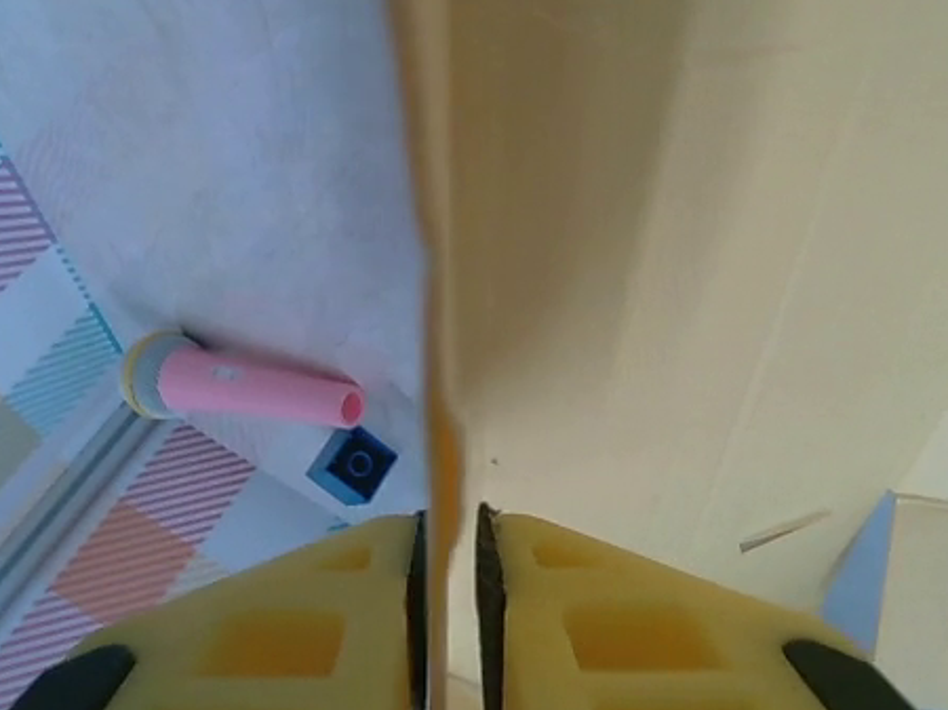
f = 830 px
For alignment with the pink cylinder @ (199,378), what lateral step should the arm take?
0.137 m left.
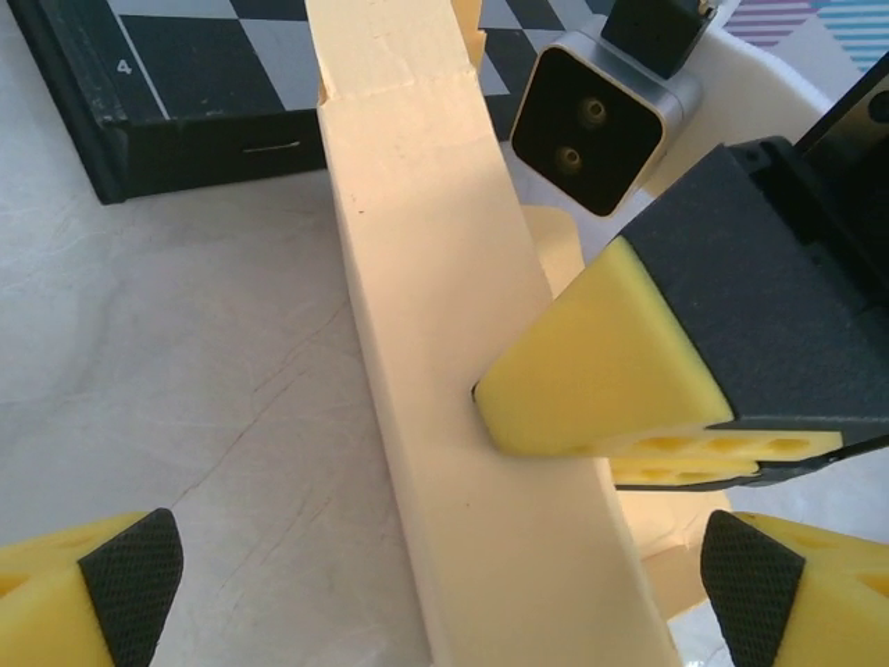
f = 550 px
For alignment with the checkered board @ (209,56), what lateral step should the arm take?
0.077 m left.
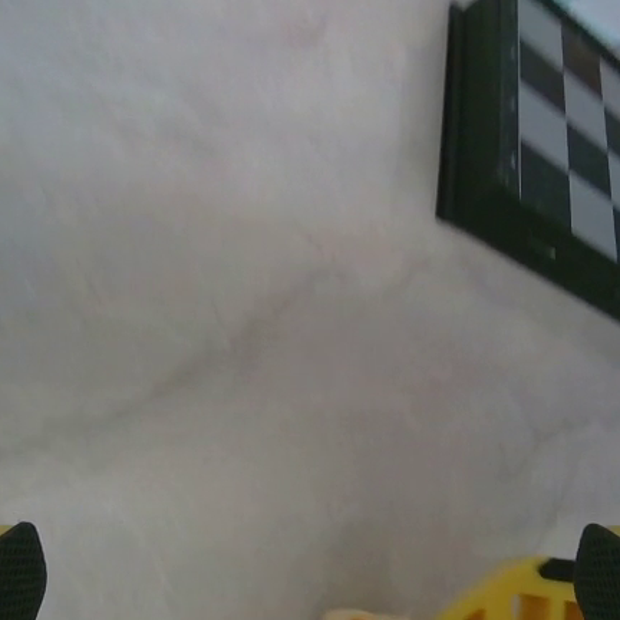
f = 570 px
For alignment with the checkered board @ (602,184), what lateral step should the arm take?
0.174 m right.
